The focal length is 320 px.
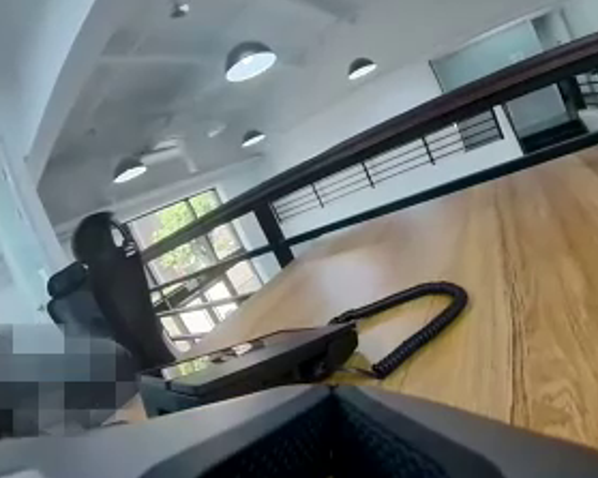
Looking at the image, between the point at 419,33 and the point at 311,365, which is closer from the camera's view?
the point at 311,365

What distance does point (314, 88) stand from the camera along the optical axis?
563.4cm

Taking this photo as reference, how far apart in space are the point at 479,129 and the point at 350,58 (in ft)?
8.338

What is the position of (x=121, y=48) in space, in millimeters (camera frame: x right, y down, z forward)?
(-2021, -2083, 3106)

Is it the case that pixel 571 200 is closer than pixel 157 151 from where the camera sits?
Yes

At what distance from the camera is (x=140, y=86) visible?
4.009m

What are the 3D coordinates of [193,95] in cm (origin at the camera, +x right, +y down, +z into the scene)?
(-174.7, -232.1, 497.0)

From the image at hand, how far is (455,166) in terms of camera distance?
4862 millimetres

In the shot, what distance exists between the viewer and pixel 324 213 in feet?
19.450

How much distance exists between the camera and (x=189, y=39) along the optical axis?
142.82 inches

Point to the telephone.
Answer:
[253, 356]

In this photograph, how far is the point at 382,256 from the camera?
0.548 metres

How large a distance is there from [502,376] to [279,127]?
633.3cm

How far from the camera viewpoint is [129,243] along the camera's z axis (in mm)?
1169

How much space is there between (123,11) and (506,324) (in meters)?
1.915

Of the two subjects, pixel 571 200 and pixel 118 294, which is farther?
pixel 118 294

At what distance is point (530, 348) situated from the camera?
20.5 centimetres

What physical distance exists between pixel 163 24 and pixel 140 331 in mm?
3485
